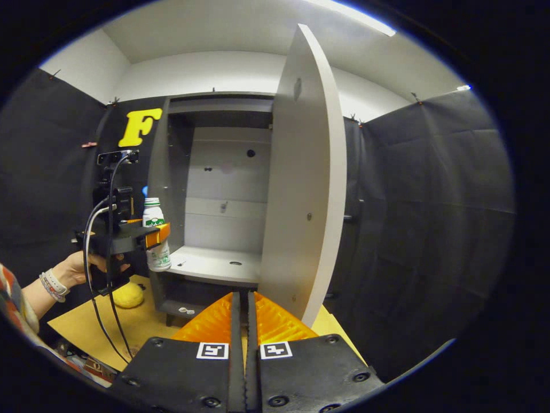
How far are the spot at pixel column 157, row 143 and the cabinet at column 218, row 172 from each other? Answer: 0.332 metres.
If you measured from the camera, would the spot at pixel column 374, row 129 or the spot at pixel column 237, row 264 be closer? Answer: The spot at pixel column 237, row 264.
